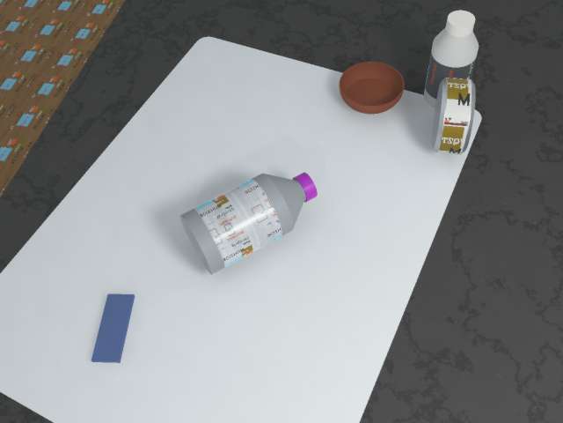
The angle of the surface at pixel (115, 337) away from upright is 90 degrees.
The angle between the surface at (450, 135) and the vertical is 17 degrees.
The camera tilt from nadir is 35 degrees.
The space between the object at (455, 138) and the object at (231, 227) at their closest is 5.8in.
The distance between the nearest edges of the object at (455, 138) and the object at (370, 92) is 1.7in.
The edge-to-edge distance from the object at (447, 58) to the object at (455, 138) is 0.4in.
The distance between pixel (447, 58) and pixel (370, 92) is 4.5in.
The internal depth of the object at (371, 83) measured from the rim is 0.8in.
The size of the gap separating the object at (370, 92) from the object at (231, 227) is 5.3in.
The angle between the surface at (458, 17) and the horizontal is 0 degrees.
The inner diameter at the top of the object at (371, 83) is 3.1in.
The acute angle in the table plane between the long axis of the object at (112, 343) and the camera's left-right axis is 87 degrees.
